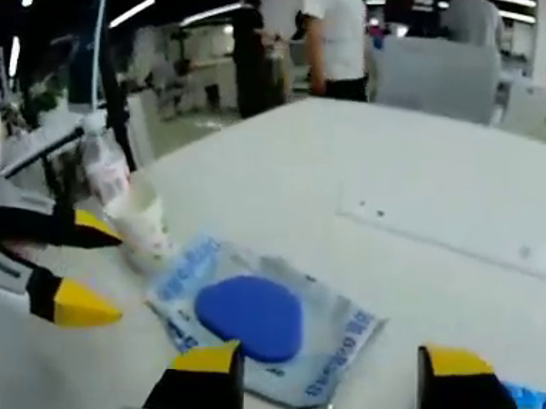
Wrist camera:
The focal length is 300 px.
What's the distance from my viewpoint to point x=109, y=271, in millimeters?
342 millimeters.

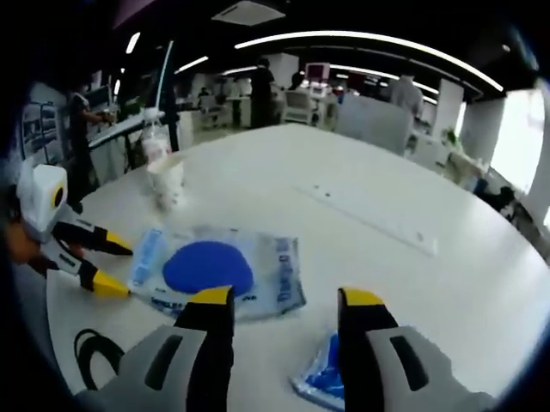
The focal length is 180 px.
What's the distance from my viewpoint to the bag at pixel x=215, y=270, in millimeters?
187 millimeters.

